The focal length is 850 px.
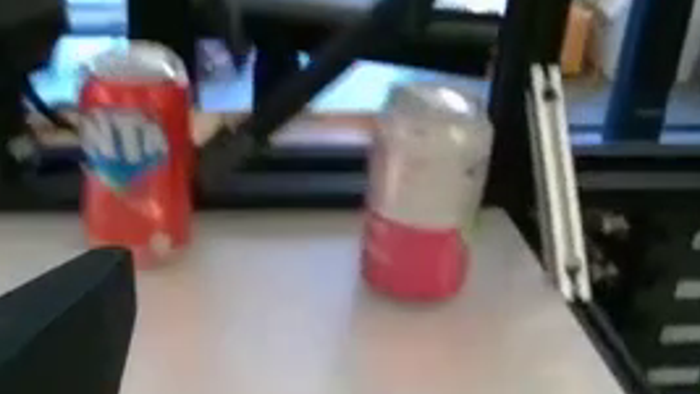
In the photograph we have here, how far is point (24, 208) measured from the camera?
0.567 metres

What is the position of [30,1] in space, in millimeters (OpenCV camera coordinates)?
(-193, -118, 498)

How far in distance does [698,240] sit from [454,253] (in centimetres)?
26.4

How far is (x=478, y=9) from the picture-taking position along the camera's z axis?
81.9cm

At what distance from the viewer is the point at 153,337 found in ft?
1.543

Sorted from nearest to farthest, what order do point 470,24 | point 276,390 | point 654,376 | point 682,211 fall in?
1. point 276,390
2. point 682,211
3. point 654,376
4. point 470,24

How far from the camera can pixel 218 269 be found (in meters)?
0.532

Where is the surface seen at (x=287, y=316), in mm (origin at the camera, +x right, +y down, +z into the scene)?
(-37, 69, 499)

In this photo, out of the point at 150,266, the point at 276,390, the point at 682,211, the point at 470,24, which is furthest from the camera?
the point at 470,24

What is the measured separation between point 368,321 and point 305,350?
46 mm

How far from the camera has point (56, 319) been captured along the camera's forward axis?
85mm

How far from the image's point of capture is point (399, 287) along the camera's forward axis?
509 millimetres

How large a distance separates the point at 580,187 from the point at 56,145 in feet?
1.272

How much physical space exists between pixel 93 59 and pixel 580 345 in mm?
327

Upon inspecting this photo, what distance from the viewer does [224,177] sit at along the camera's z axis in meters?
0.591

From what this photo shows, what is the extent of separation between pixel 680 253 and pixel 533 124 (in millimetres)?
185

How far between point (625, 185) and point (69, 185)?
0.407m

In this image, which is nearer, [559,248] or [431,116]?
[431,116]

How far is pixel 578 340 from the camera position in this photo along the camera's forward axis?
1.659 feet

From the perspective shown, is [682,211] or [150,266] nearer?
[150,266]

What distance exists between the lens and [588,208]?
65.0 cm

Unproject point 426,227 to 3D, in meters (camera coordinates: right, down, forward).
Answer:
(0.042, 0.016, 0.485)
